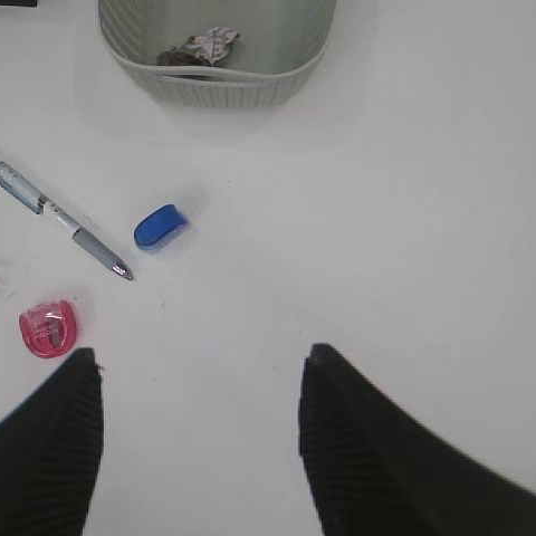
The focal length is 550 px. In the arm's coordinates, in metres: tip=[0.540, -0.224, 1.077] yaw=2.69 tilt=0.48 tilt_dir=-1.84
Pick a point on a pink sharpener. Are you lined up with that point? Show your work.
Pink sharpener: pixel (48, 326)
Spot straight below the gripper: (226, 296)
Offset right in the picture ~ -0.130 m
Offset up in the picture ~ -0.020 m
Picture right, in the arm's axes = (cos(yaw), sin(yaw)) = (cos(2.69), sin(2.69)) = (-0.900, 0.436)
Picture up, in the arm's axes = (-sin(yaw), cos(yaw)) = (-0.436, -0.900)
Move = offset right * picture right + offset up * picture up = -0.130 * (-0.900, 0.436) + (-0.020) * (-0.436, -0.900) = (0.126, -0.039) m
New position = tip + move = (0.540, -0.224) + (0.126, -0.039) = (0.666, -0.263) m
Distance to move = sqrt(0.126**2 + (-0.039)**2) = 0.132 m
Lined up (within 0.02 m)? 0.132 >= 0.02, so no
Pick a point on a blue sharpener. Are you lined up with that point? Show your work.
Blue sharpener: pixel (164, 223)
Spot straight below the gripper: (226, 296)
Offset right in the picture ~ -0.043 m
Offset up in the picture ~ 0.054 m
Picture right, in the arm's axes = (cos(yaw), sin(yaw)) = (cos(2.69), sin(2.69)) = (-0.900, 0.436)
Picture up, in the arm's axes = (-sin(yaw), cos(yaw)) = (-0.436, -0.900)
Move = offset right * picture right + offset up * picture up = -0.043 * (-0.900, 0.436) + 0.054 * (-0.436, -0.900) = (0.015, -0.067) m
New position = tip + move = (0.540, -0.224) + (0.015, -0.067) = (0.555, -0.291) m
Distance to move = sqrt(0.015**2 + (-0.067)**2) = 0.069 m
Lined up (within 0.02 m)? 0.069 >= 0.02, so no
